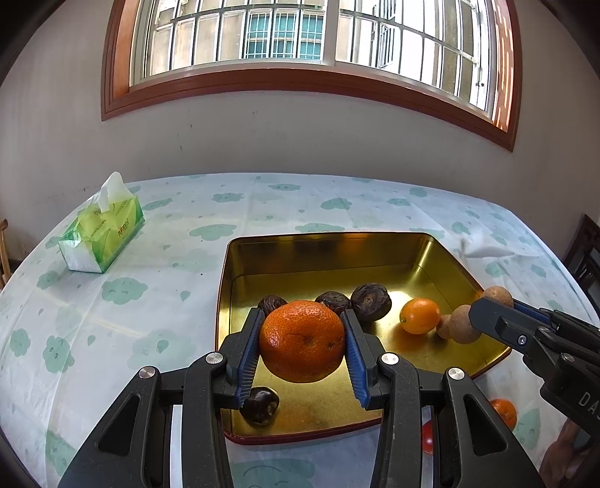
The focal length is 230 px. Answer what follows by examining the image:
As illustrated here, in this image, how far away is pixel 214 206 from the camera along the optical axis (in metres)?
0.384

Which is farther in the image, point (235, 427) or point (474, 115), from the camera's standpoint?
point (474, 115)

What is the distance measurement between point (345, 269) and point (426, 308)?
10.7 cm

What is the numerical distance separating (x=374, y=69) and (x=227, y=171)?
584 millimetres

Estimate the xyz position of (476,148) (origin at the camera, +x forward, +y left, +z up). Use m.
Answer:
(0.584, -0.627, 0.378)

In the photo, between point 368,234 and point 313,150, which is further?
point 313,150

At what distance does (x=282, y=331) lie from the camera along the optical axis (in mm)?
95

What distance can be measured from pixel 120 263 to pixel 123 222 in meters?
0.062

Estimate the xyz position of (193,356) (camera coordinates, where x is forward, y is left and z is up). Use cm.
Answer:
(16.2, 8.9, -8.4)

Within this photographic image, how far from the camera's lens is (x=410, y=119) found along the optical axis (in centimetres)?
55.1

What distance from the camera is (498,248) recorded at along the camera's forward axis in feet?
1.095

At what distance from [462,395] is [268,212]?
1.178ft

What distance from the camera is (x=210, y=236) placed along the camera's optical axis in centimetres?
30.6

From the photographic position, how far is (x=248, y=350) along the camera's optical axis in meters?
0.085

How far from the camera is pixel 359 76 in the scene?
47.7 centimetres

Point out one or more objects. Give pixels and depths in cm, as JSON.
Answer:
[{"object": "gold tin", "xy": [330, 252], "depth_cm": 24.5}]

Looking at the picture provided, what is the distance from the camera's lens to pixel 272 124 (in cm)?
56.3

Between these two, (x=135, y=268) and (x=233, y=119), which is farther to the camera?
(x=233, y=119)
